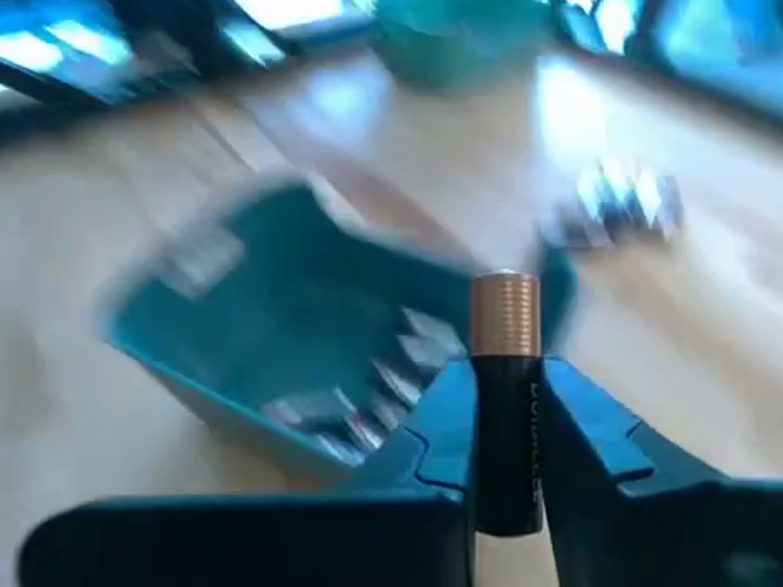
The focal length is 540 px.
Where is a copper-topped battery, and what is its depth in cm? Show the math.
Position in the image: (503, 405)
Edge pixels: (506, 272), (509, 536)
Size in pixels = √((509 − 506)² + (536 − 272)²) = 264 px
Physical size ≈ 4.7 cm
Depth = focal length × physical size / size in pixels = 540 × 4.7 / 264 = 9.6 cm
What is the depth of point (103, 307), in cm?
36.2
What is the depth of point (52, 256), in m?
0.403
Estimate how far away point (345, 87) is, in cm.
59.3
